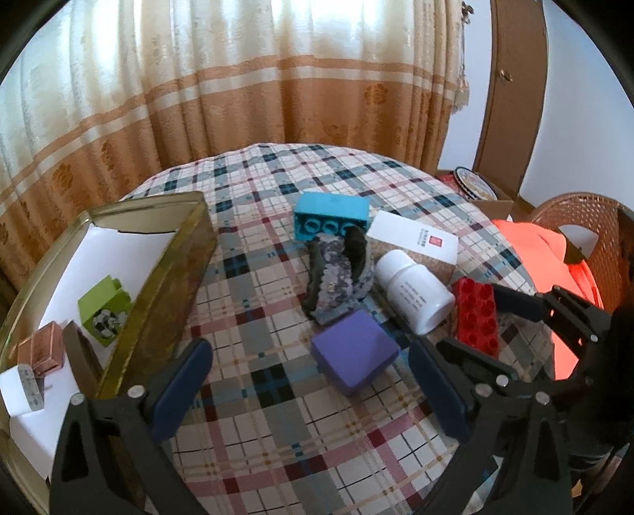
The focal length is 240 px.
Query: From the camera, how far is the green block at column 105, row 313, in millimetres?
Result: Seen from the camera, the green block at column 105, row 313 lies at a depth of 122 mm.
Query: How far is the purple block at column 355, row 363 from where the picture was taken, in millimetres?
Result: The distance between the camera and the purple block at column 355, row 363 comes out to 122 mm.
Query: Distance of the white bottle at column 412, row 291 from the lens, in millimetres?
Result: The z-distance from the camera to the white bottle at column 412, row 291 is 139 mm.
